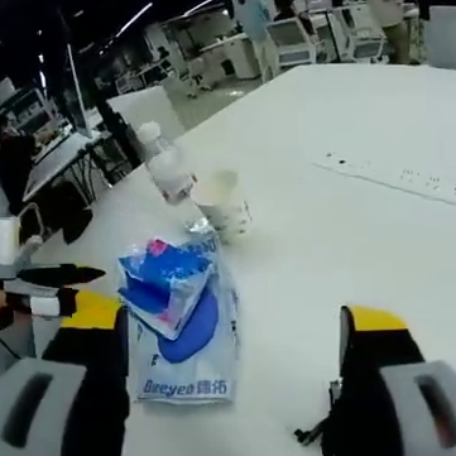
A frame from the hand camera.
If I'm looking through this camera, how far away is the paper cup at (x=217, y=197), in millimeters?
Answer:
315mm
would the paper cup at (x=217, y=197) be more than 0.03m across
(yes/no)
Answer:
Yes
